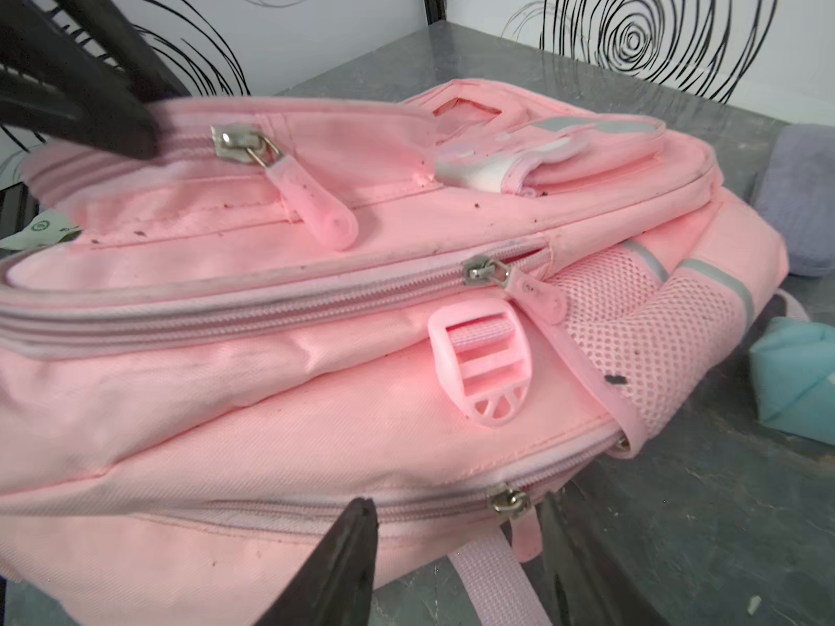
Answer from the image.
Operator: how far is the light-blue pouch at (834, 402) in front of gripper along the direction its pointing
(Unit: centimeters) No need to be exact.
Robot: Approx. 6 centimeters.
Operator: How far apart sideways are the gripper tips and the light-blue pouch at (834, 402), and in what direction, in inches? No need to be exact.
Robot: Estimate: 7 inches right.
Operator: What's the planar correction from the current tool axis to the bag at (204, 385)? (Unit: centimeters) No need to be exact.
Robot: Go 7 centimeters left and 3 centimeters up.
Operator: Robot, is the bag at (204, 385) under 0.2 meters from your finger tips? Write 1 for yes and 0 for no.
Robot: 1
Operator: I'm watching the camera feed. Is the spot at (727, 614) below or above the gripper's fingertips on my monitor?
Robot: In the photo, the spot at (727, 614) is below the gripper's fingertips.
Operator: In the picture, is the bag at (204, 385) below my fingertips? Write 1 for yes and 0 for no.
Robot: 0.
